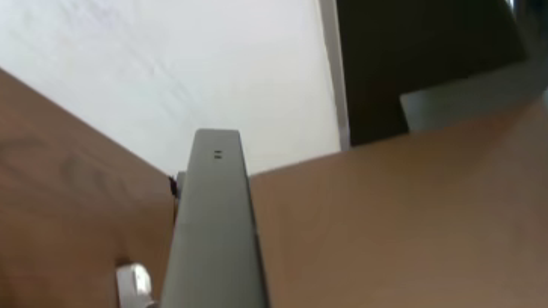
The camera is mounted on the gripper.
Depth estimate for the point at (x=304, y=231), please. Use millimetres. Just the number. 1070
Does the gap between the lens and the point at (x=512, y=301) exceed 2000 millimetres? no
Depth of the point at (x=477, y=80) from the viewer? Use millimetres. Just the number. 1012
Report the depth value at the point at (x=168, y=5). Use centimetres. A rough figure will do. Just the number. 50
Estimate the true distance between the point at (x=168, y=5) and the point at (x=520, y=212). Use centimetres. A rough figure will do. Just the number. 79
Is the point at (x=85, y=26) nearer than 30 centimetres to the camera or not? no
